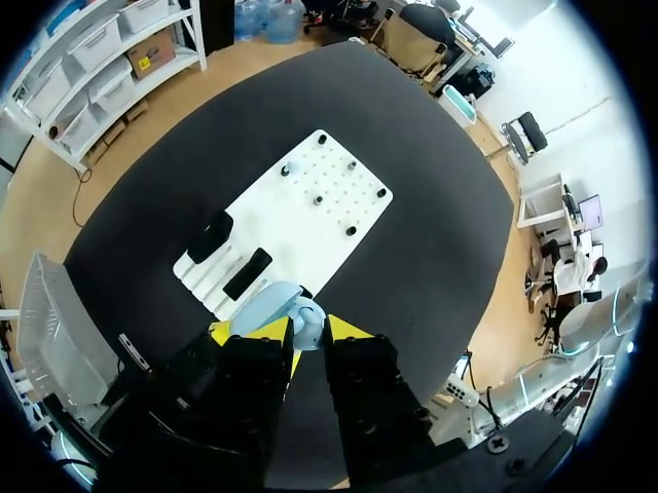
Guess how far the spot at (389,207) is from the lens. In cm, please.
32 cm.
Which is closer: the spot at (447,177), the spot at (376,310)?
The spot at (376,310).
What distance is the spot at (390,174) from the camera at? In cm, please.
33 cm.
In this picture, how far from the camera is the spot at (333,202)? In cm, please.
30 cm.
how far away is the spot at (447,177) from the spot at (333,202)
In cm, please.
27 cm.
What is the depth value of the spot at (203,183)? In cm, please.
27 cm.
